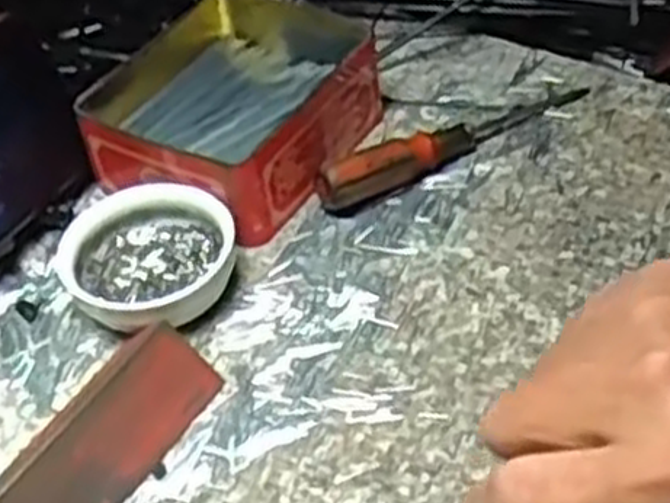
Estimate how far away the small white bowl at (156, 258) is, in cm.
45.7
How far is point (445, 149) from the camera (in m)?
0.508
